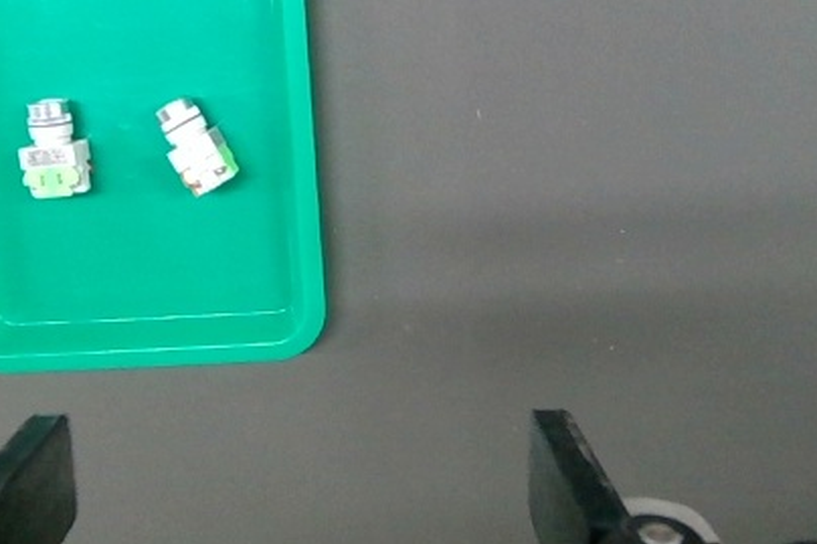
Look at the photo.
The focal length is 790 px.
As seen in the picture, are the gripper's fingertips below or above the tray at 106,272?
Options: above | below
below
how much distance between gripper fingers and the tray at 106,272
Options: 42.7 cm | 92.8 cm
42.7 cm
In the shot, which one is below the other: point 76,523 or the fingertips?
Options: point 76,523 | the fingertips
point 76,523
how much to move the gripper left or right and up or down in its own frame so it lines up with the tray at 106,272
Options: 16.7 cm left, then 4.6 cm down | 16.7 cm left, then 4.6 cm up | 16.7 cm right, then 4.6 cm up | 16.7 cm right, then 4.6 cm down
16.7 cm left, then 4.6 cm down
